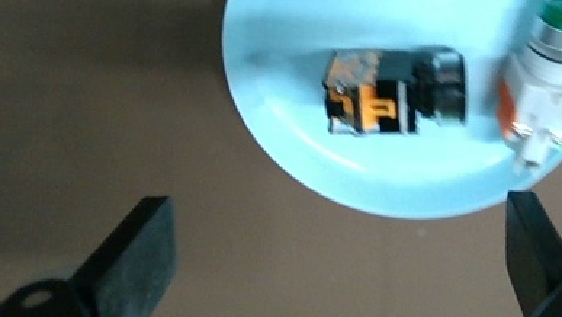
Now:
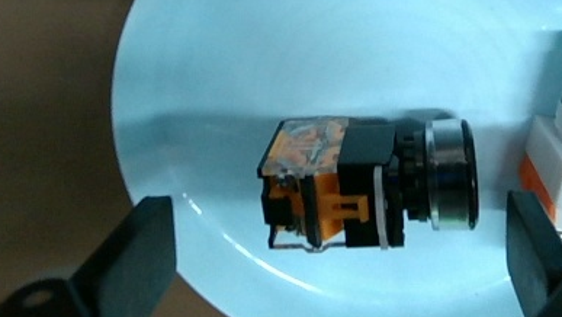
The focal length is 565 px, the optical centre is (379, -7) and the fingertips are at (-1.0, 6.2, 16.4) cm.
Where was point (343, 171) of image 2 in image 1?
[379, 85]
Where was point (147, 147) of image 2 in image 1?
[243, 67]
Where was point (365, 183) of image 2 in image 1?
[392, 93]
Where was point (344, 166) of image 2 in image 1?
[380, 81]
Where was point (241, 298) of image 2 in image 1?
[308, 169]
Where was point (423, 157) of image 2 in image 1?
[432, 78]
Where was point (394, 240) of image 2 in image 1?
[411, 130]
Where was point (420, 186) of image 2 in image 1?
[429, 96]
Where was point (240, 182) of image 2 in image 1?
[305, 91]
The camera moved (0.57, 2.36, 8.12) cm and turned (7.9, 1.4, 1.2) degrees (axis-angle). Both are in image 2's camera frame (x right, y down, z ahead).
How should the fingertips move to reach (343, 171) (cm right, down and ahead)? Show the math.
Match in image 1: (379, 85)
Lens distortion: small
Corrected for the turn = (379, 85) rotated by (-7.9, -1.4, -1.2) degrees = (368, 167)
Shift in x = 368 − 343 = 25 px
Pixels from centre = 368 − 379 = -11 px
Depth = (focal length × move right − pixels from centre × move ahead) / shift = (565 × 0.57 − (-11) × 8.12) / 25 = (322.05 − (-89.32)) / 25 = 411.37 / 25 = 16.5 cm
Right of the camera = (x − centre x) × depth / focal length = (343 − 379) × 16.5 / 565 = -1.1 cm
Down from the camera = (y − centre y) × depth / focal length = (171 − (-7)) × 16.5 / 565 = 5.2 cm
Offset = (right, down, depth) − fingertips = (-1.1, 5.2, 16.5) − (-1.0, 6.2, 16.4) = (-0.1, -1.0, 0.1) cm
Would closing now pinch that exact spot? maybe
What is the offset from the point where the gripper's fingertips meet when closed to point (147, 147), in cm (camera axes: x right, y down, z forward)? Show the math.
Match in image 1: (243, 67)
Lens distortion: small
Corrected for the turn = (243, 67) rotated by (-7.9, -1.4, -1.2) degrees = (227, 152)
Shift in x = 227 − 147 = 80 px
Pixels from centre = 227 − 379 = -152 px
Depth = (focal length × move right − pixels from centre × move ahead) / shift = (565 × 0.57 − (-152) × 8.12) / 80 = (322.05 − (-1234.24)) / 80 = 1556.29 / 80 = 19.5 cm
Right of the camera = (x − centre x) × depth / focal length = (147 − 379) × 19.5 / 565 = -8.0 cm
Down from the camera = (y − centre y) × depth / focal length = (147 − (-7)) × 19.5 / 565 = 5.3 cm
Offset = (right, down, depth) − fingertips = (-8.0, 5.3, 19.5) − (-1.0, 6.2, 16.4) = (-7.0, -0.9, 3.1) cm
Would closing now pinch that exact spot? no
